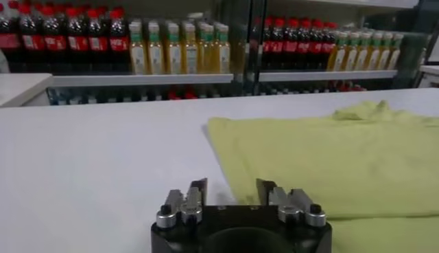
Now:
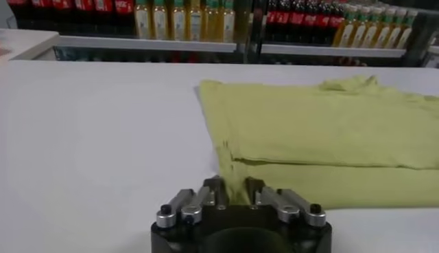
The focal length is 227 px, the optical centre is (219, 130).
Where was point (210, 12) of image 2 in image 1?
[206, 45]
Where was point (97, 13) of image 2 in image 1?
[92, 52]
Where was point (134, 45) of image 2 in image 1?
[129, 81]
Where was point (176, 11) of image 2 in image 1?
[172, 46]
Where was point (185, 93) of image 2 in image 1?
[193, 133]
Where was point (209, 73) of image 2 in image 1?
[215, 108]
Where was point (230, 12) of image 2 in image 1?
[225, 44]
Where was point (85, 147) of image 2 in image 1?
[83, 215]
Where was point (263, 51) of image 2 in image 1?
[260, 80]
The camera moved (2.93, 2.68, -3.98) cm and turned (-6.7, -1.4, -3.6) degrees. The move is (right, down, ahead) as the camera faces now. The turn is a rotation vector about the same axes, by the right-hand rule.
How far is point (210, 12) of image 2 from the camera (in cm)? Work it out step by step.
Match in image 1: (206, 45)
Lens distortion: small
Without the rotation = (206, 45) rotated by (6.7, 1.4, 3.6) degrees = (218, 13)
Parallax in x = 218 − 210 = 8 px, too small to triangulate
Depth by eye ≈ 96.8 cm
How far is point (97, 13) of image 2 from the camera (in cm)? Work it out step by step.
Match in image 1: (92, 52)
Lens distortion: small
Without the rotation = (92, 52) rotated by (6.7, 1.4, 3.6) degrees = (99, 14)
Parallax in x = 99 − 97 = 2 px, too small to triangulate
Depth by eye ≈ 87.2 cm
